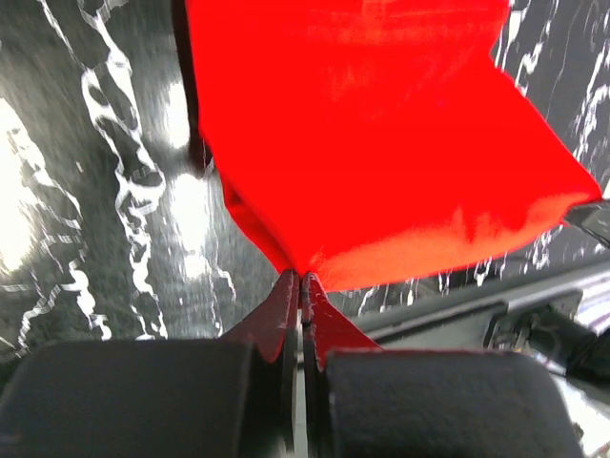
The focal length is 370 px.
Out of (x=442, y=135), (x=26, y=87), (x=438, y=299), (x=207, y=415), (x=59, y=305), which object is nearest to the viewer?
(x=207, y=415)

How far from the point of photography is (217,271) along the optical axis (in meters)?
0.259

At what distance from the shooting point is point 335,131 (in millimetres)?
241

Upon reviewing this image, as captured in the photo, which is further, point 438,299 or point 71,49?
point 438,299

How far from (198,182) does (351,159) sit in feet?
0.319

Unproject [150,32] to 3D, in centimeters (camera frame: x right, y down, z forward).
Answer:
(-8.1, -10.3, 19.1)

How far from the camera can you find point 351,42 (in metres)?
0.234

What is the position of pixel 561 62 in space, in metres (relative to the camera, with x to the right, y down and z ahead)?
(0.243, -0.162, 0.350)

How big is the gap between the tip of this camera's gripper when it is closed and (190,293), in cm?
13.4

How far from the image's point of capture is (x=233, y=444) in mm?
32

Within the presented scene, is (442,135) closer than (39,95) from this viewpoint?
No

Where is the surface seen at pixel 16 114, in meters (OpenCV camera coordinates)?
(-0.140, -0.057, 0.177)

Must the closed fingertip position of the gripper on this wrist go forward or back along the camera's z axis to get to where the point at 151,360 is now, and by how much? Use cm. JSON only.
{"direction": "back", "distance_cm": 11.6}

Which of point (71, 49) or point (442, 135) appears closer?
point (71, 49)

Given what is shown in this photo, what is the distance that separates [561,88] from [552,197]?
0.196 metres

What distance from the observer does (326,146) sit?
0.777 ft

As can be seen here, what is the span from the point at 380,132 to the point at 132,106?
0.507 ft

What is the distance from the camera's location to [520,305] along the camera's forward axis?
18.82 inches

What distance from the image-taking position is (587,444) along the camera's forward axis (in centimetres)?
89.7

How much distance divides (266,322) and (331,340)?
19 mm

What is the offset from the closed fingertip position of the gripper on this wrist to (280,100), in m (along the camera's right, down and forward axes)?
(-0.014, -0.099, 0.076)

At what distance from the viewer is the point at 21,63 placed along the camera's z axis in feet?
0.563

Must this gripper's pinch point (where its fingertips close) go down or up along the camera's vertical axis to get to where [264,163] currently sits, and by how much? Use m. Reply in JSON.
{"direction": "up", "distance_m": 0.059}

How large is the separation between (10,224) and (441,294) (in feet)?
1.206

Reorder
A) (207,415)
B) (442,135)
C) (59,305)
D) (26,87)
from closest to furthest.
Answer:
(207,415), (26,87), (59,305), (442,135)

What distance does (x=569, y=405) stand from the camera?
2.382ft

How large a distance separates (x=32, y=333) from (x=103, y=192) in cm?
9.5
